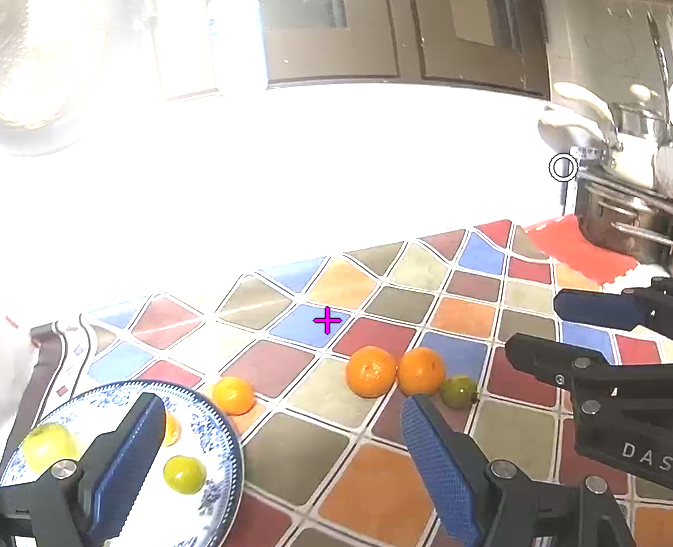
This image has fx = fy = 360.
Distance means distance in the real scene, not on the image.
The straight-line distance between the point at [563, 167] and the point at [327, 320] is 23.4 in.
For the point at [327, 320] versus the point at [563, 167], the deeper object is the point at [563, 167].
